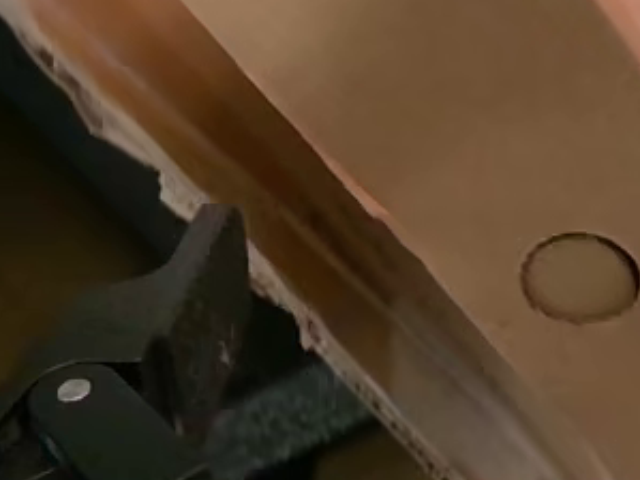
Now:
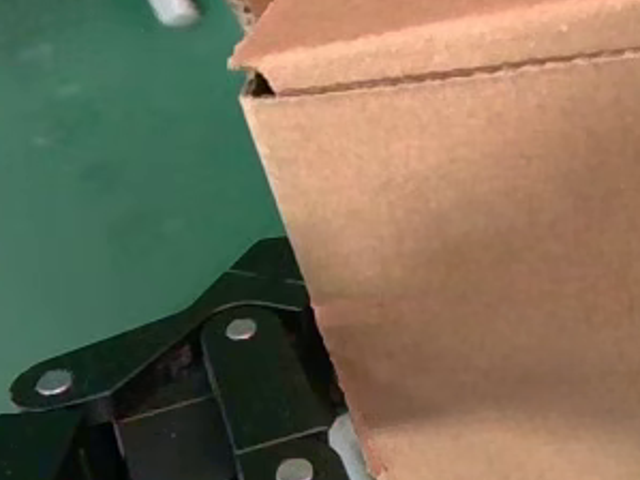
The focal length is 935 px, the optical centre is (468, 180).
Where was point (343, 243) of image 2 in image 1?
moved
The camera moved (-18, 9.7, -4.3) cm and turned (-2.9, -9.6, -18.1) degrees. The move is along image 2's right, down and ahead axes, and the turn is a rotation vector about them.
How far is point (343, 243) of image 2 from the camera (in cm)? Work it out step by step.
Match in image 1: it moved, so can't triangulate
Depth by eye ≈ 12.0 cm
